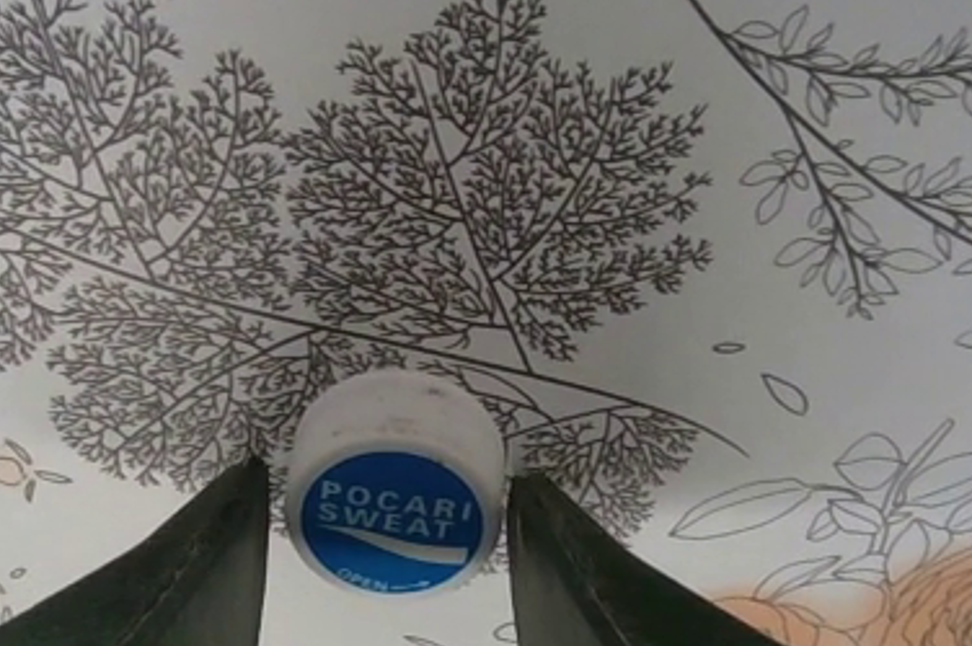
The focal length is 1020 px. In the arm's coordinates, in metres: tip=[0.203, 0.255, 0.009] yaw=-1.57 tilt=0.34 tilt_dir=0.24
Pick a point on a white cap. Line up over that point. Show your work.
White cap: pixel (394, 512)
Going straight down, the gripper lands at: (386, 490)
Gap right in the picture ~ 0.003 m
Gap up in the picture ~ 0.009 m, after correcting for the viewing angle (in raw pixels, the point is below the landing spot)
Picture right, in the arm's axes = (cos(yaw), sin(yaw)) = (cos(-1.57), sin(-1.57)) = (0.001, -1.000)
Picture up, in the arm's axes = (-sin(yaw), cos(yaw)) = (1.000, 0.001)
Move = gap right * picture right + gap up * picture up = 0.003 * (0.001, -1.000) + 0.009 * (1.000, 0.001) = (0.009, -0.003) m
New position = tip + move = (0.203, 0.255) + (0.009, -0.003) = (0.212, 0.252) m
Length of the move = sqrt(0.009**2 + (-0.003)**2) = 0.009 m
Lined up before the move (within 0.02 m)? 0.009 < 0.02, so yes
